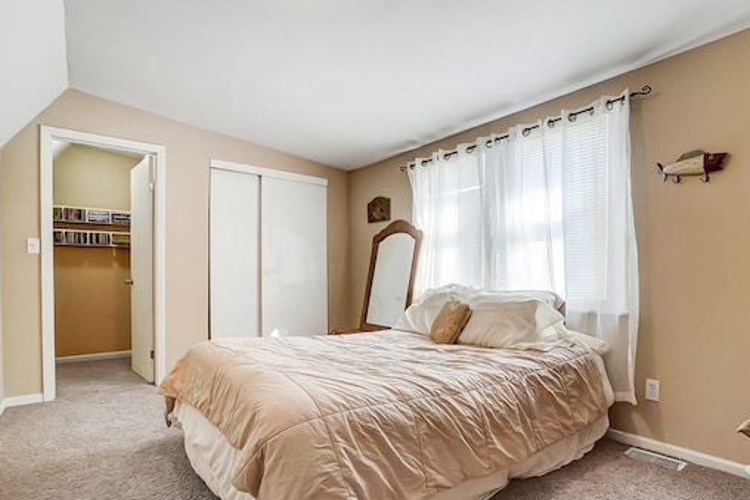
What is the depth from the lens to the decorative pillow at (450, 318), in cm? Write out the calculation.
Opposite edges: (461, 300), (438, 343)
Actual span parallel to the image plane ≈ 32.8 cm
Apparent span = sqrt((461 - 438)^2 + (343 - 300)^2) = 49 px
Focal length ≈ 420 px
Depth = focal length * actual span / apparent span = 420 * 32.8 / 49 = 281.1 cm
